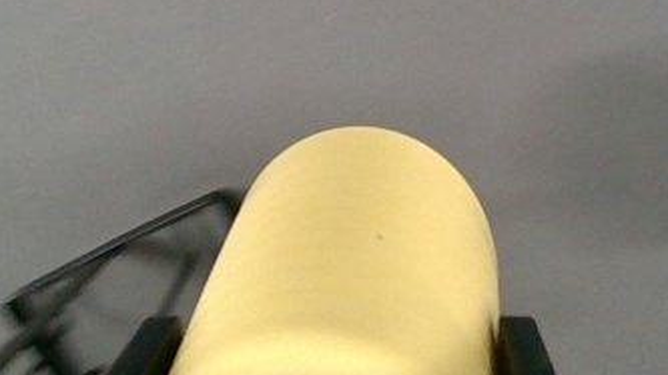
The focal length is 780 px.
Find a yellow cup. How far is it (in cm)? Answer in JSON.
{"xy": [340, 307], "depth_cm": 12.2}
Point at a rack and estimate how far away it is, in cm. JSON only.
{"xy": [111, 277], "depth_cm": 37.7}
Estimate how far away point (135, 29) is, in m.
0.34
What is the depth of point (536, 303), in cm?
35.1
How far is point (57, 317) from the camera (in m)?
0.39
